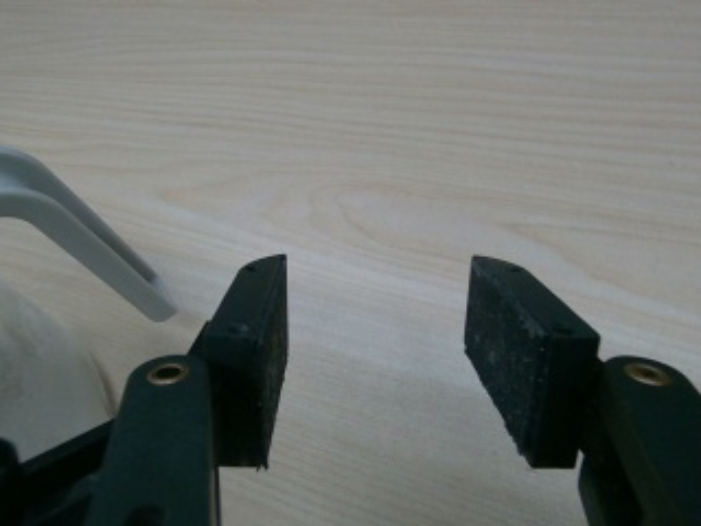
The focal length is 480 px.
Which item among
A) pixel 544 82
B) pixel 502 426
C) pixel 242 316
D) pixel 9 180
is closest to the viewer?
pixel 242 316

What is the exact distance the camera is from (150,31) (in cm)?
33.1

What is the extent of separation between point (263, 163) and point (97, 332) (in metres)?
0.105

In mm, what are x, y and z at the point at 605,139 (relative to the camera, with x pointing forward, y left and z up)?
(206, -110, 53)

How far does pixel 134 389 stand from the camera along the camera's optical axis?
0.064 metres

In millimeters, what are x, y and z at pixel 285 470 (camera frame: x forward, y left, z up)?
(146, 20, -64)

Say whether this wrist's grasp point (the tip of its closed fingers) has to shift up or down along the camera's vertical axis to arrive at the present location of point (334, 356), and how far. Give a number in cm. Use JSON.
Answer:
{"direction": "down", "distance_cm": 2.6}

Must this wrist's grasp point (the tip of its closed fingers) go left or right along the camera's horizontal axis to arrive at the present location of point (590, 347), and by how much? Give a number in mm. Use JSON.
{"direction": "right", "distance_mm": 29}

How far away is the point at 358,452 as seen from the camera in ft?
0.479

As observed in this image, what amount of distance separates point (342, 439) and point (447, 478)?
0.109 feet

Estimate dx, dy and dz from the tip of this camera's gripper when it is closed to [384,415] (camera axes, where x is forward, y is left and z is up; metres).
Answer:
(0.039, -0.005, -0.042)

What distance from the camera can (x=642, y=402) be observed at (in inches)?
2.49

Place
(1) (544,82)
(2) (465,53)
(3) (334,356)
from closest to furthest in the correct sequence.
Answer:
(3) (334,356) < (1) (544,82) < (2) (465,53)

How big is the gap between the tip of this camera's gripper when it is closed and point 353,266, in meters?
0.074

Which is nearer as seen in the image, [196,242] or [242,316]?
[242,316]

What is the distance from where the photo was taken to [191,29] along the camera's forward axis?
0.322 metres

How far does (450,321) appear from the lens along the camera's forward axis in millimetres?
167

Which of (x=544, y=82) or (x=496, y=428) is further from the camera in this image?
(x=544, y=82)

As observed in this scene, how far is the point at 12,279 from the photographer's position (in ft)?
0.688

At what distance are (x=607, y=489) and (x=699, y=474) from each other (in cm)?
1.7

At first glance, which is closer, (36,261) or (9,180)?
(9,180)

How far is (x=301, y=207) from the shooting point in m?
0.209

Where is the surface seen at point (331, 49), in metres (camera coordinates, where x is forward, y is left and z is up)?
(0.281, 0.011, 0.126)

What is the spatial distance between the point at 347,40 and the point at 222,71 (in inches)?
3.05

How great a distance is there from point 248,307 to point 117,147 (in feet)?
0.718

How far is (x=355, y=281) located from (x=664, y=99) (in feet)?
0.536

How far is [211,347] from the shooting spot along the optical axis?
0.071 meters
